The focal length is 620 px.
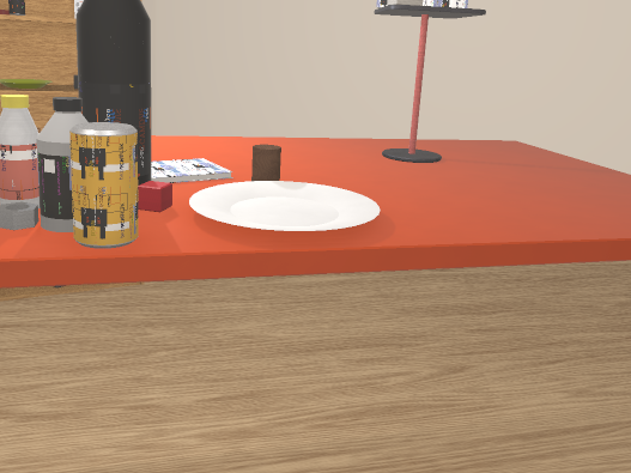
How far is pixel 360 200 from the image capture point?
0.83m

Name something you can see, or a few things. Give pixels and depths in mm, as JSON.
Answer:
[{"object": "plate", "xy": [284, 206], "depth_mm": 818}, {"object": "cube", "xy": [155, 195], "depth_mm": 765}, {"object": "bottle", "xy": [116, 55], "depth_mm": 716}, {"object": "cylinder", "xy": [266, 163], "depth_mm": 920}]

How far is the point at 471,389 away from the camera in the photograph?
6.604 ft

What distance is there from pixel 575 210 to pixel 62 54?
2221 mm

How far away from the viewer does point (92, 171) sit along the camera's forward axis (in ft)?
1.99

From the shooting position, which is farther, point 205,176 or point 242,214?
point 205,176

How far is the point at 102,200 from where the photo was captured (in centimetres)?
61.6

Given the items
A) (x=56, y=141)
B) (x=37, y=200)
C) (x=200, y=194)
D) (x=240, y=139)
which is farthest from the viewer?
(x=240, y=139)

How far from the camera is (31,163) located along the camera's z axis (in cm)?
73.1

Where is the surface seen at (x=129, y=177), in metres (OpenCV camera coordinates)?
(-0.190, -0.060, 0.628)

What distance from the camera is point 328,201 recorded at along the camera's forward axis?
846mm

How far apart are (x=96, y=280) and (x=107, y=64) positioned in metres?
0.27

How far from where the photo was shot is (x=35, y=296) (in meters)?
2.46

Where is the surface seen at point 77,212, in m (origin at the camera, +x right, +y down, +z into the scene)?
(-0.242, -0.025, 0.627)

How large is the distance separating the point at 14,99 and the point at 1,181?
0.10 metres

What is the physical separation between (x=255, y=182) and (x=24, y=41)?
1972 millimetres

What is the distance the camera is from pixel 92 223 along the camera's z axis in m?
0.62
